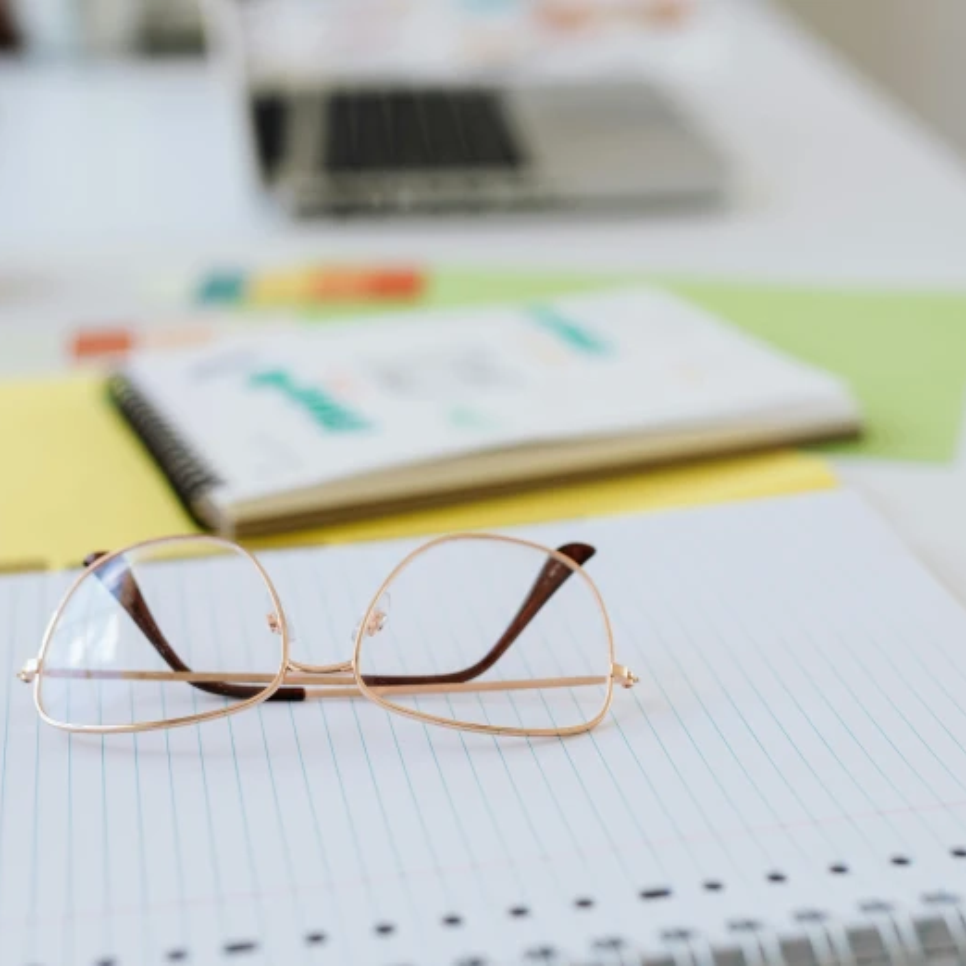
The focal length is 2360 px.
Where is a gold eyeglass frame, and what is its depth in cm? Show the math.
Position in the image: (328, 672)
Edge pixels: (28, 661), (633, 678)
Apparent size = √((633 - 28)² + (678 - 661)²) = 605 px
Physical size ≈ 14.6 cm
Depth = focal length · physical size / apparent size = 2360 · 14.6 / 605 = 57.0 cm
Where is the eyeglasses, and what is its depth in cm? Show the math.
Position in the image: (400, 661)
Edge pixels: (23, 667), (611, 639)
Apparent size = √((611 - 23)² + (667 - 639)²) = 589 px
Physical size ≈ 14.6 cm
Depth = focal length · physical size / apparent size = 2360 · 14.6 / 589 = 58.5 cm
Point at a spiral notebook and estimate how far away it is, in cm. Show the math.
Position in the image: (461, 404)
Edge pixels: (139, 432), (833, 376)
Apparent size = √((833 - 139)² + (432 - 376)²) = 696 px
Physical size ≈ 20.7 cm
Depth = focal length · physical size / apparent size = 2360 · 20.7 / 696 = 70.2 cm
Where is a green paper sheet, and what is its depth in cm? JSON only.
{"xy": [817, 330], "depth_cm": 80.0}
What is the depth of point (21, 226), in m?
0.906
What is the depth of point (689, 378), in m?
0.719
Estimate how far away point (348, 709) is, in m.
0.568
